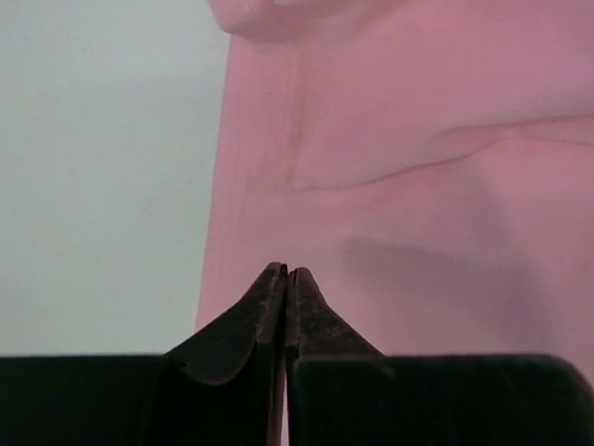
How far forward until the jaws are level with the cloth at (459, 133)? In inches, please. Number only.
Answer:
1.6
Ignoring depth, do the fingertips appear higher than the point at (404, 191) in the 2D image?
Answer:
no
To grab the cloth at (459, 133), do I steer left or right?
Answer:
right
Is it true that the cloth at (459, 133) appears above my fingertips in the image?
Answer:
yes
